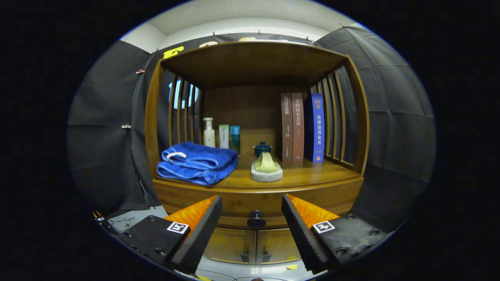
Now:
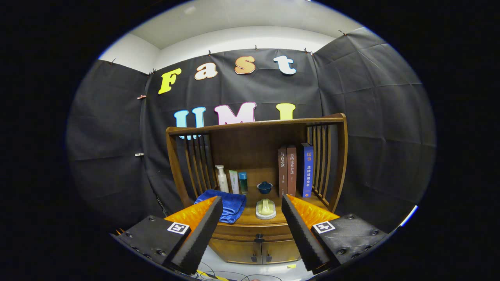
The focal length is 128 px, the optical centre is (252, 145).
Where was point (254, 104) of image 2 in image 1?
hidden
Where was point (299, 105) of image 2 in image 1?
hidden
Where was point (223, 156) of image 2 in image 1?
[214, 113]
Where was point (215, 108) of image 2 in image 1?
hidden
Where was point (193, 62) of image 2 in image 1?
[197, 41]
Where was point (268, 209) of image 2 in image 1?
[270, 164]
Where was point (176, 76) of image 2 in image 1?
[178, 52]
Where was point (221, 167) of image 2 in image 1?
[209, 119]
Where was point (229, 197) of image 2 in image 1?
[213, 151]
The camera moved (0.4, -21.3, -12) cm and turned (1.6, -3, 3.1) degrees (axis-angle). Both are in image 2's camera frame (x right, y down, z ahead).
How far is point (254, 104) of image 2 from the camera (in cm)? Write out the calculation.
In image 1: hidden, so can't triangulate
Depth ≈ 96.9 cm
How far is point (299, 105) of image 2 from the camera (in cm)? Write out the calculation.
In image 1: hidden, so can't triangulate
Depth ≈ 98.1 cm
